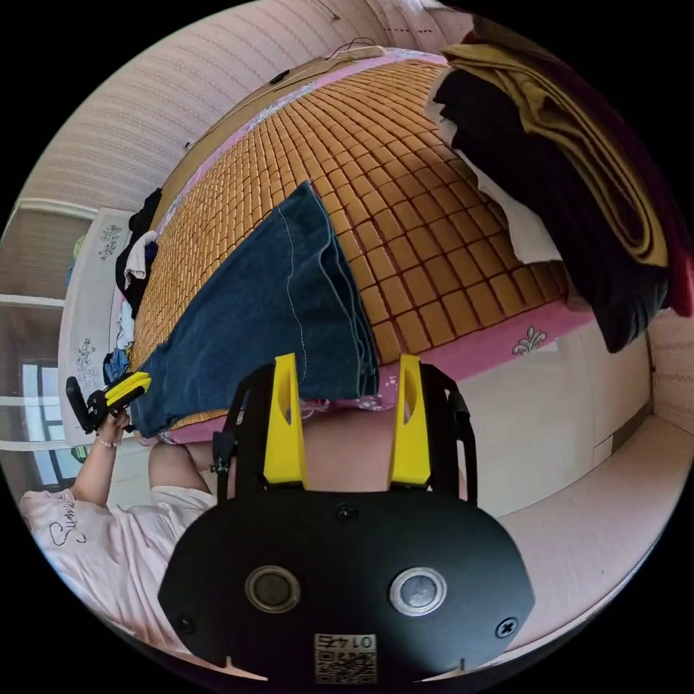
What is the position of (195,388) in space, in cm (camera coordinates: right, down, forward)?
(-27.3, 6.0, 29.0)

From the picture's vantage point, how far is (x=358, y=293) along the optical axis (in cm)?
17.8

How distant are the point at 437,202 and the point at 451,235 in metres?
0.040

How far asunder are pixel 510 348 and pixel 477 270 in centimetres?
7.5

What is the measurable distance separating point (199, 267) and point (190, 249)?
0.409 feet

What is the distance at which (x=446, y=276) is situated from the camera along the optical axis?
5.93 inches

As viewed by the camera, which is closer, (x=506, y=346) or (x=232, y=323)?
(x=506, y=346)

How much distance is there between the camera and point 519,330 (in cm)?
13.4

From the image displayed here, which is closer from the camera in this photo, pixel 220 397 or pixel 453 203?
pixel 453 203

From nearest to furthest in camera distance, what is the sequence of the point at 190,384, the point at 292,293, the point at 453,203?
the point at 453,203 < the point at 292,293 < the point at 190,384

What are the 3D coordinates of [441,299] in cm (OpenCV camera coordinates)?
(7.6, -4.5, 15.4)

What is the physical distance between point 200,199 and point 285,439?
69.0 cm

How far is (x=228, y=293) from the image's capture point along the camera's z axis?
25.7 centimetres

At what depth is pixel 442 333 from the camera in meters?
0.155

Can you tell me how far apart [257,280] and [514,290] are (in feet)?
0.904

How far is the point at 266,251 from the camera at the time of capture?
0.728ft

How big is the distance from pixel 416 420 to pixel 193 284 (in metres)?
0.465

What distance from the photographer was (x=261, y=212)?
245mm

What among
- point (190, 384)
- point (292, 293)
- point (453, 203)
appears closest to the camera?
point (453, 203)

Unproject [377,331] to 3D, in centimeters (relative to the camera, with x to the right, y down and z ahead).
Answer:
(2.4, -2.0, 17.7)

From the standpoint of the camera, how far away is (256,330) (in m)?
0.231

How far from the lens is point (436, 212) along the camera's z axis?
151 mm

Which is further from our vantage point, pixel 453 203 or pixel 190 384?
pixel 190 384
